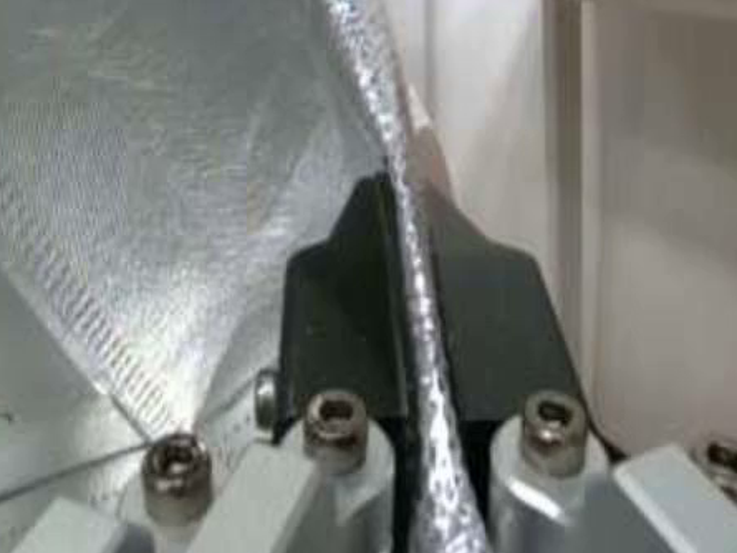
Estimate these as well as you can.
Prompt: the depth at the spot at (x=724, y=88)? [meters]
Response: 1.033 m

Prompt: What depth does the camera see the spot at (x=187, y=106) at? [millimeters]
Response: 187 mm

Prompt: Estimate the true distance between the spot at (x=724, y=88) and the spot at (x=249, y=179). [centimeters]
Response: 98.4 cm

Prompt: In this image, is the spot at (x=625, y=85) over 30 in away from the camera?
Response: Yep

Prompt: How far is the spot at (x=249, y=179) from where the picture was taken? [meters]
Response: 0.190 m

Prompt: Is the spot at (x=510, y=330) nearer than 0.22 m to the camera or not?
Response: Yep

